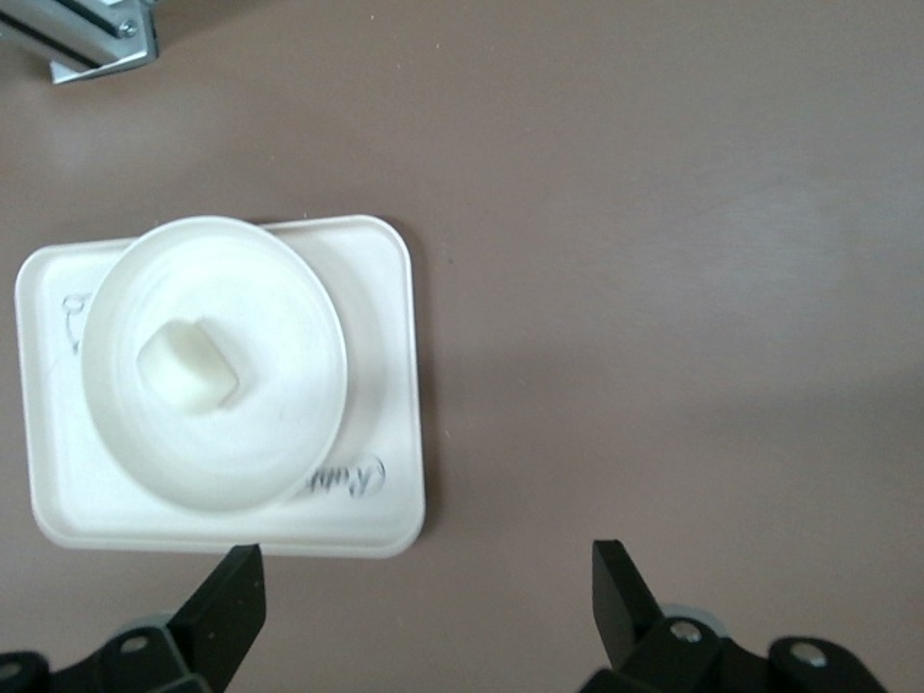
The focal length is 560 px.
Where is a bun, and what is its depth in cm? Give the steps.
Pixel: (189, 361)
Opposite edges: (153, 334), (221, 403)
Size in the image = sqrt((221 - 153)**2 + (403 - 334)**2) = 97 px
Real size ~ 6.1 cm
Distance from the camera = focal length * real size / size in the image = 560 * 6.1 / 97 = 35.2 cm
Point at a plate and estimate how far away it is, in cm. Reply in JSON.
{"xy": [282, 413], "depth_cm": 37.3}
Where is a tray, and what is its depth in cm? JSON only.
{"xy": [386, 311], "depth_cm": 35.7}
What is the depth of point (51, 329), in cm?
40.5
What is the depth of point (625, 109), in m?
0.330
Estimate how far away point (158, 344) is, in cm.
34.7
